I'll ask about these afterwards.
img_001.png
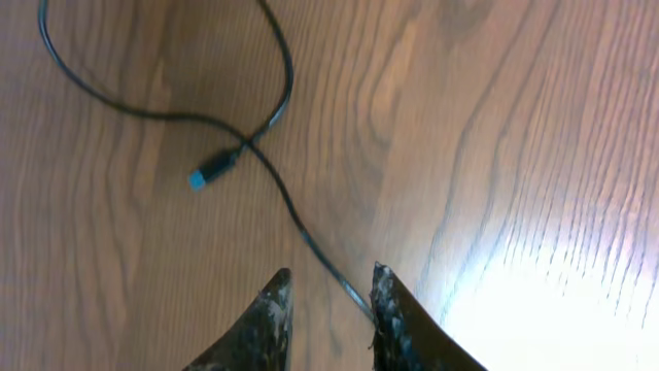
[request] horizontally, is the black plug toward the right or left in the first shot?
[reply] left
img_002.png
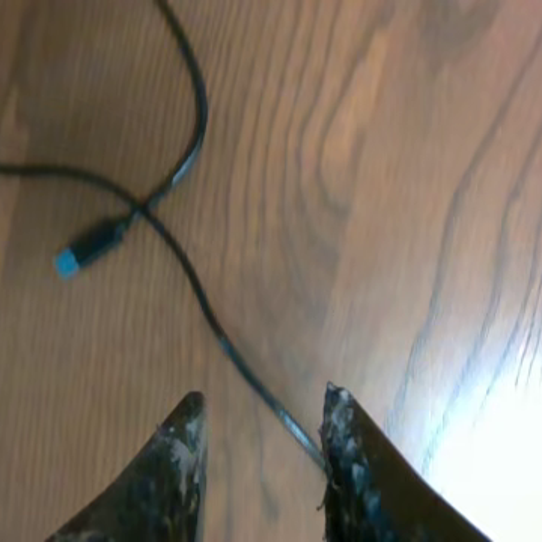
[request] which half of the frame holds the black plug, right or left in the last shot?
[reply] left
